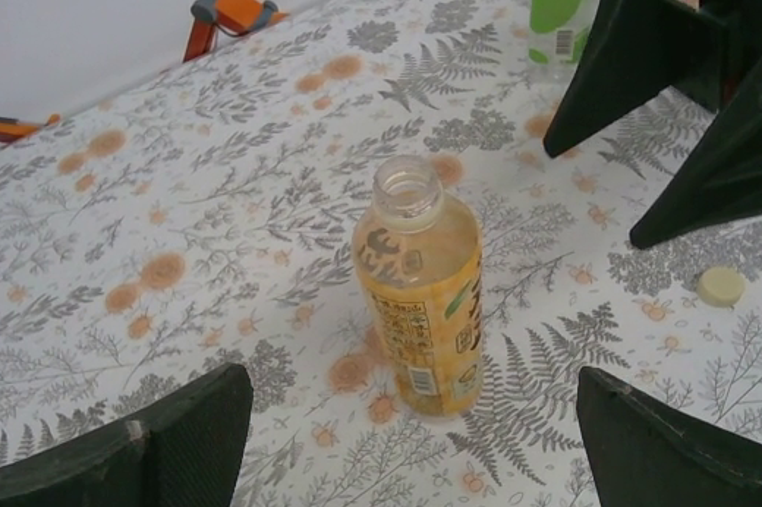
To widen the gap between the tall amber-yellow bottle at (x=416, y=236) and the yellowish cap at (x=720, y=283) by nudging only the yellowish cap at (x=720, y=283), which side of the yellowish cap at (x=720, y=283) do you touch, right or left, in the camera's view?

Left

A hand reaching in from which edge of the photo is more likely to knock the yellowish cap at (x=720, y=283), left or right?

Right

